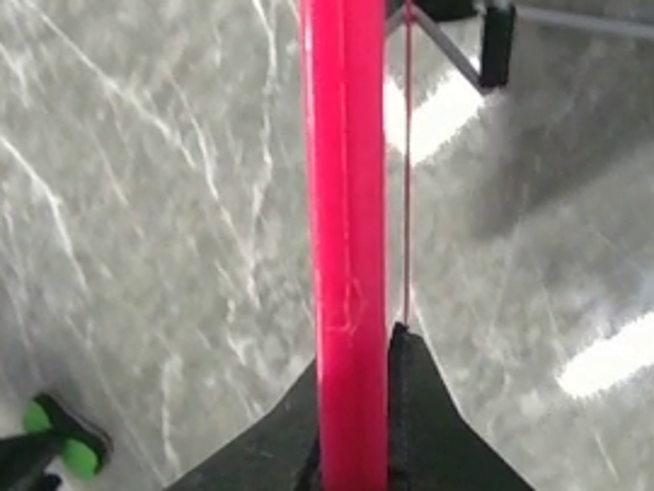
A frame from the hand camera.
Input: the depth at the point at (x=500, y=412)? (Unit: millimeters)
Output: 488 millimeters
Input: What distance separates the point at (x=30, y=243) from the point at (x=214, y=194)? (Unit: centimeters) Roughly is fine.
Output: 19 centimeters
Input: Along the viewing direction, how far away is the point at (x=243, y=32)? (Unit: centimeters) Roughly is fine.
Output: 48 centimeters
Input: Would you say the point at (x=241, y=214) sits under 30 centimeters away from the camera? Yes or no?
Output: no
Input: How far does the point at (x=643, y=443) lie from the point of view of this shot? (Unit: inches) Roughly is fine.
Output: 18 inches
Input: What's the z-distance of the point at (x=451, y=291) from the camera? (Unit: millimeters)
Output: 473 millimeters
